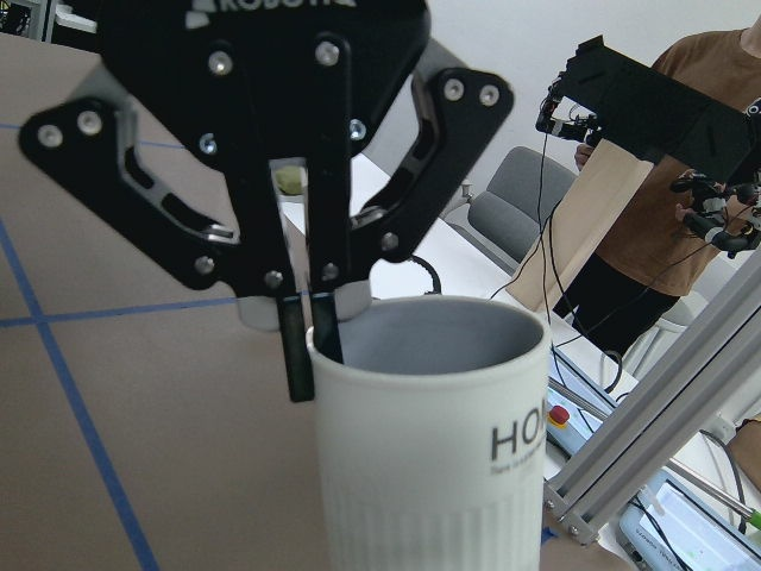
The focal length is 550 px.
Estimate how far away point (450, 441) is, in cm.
15.6
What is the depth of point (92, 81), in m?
0.145
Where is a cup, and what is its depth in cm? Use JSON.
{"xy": [432, 405], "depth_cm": 14.8}
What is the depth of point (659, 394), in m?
0.493
